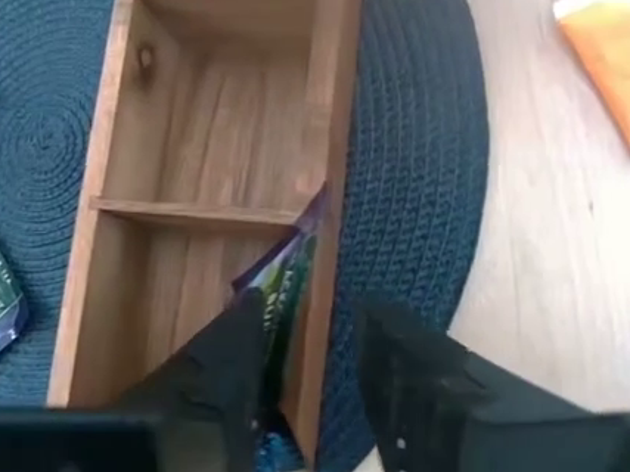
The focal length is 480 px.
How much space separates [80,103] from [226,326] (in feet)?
0.573

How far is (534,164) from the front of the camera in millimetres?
178

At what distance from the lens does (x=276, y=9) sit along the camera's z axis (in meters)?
0.159

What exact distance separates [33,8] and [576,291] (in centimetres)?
26.6

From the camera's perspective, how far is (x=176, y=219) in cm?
14.9

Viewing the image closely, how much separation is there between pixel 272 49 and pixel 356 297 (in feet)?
0.321

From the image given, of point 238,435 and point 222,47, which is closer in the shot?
point 238,435

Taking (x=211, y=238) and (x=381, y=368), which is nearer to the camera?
(x=381, y=368)

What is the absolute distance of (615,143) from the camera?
0.175 metres

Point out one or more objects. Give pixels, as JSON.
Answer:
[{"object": "dark green tea sachet", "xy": [285, 283]}]

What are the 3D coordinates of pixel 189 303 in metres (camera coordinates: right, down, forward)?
(-0.048, 0.026, 0.179)

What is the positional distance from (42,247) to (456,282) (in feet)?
0.567

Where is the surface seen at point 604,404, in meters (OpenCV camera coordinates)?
(0.091, 0.054, 0.163)

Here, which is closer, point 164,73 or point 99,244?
point 99,244

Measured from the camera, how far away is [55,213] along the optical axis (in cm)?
20.3

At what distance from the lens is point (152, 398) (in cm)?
5.8

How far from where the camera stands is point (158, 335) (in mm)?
178

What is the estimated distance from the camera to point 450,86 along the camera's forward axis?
184 mm
